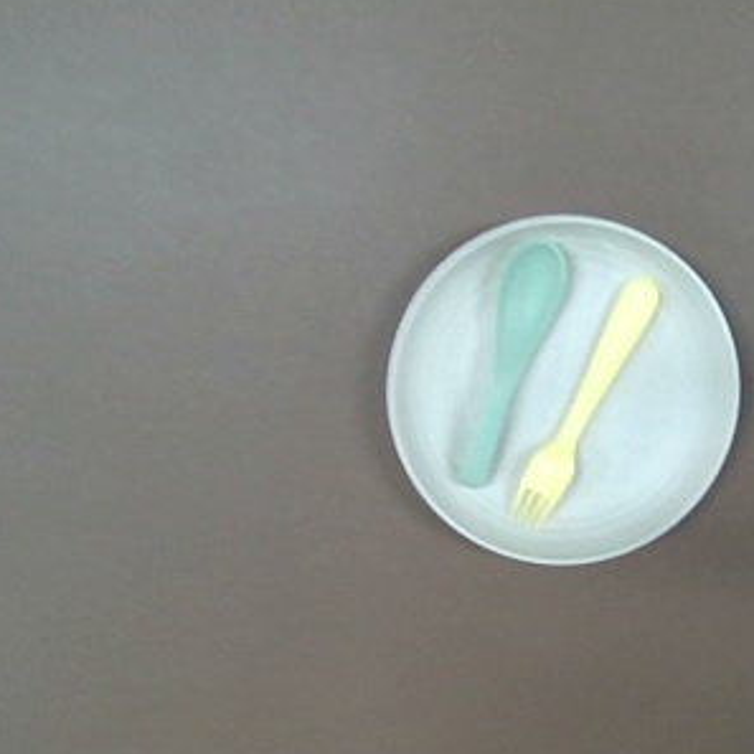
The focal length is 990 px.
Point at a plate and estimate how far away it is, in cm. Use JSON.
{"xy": [656, 443], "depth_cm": 58.8}
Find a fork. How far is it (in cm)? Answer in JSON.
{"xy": [549, 473], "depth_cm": 58.3}
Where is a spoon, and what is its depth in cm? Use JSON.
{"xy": [536, 270], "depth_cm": 55.7}
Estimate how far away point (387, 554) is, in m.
0.605
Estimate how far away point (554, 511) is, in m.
0.594
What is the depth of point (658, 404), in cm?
58.4
